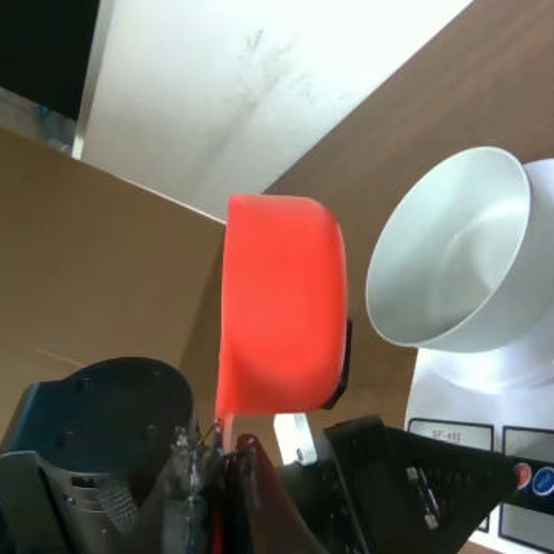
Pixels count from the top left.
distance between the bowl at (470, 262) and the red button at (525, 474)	5.0 in
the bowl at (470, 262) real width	4.3 in
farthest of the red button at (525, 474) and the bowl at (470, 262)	the bowl
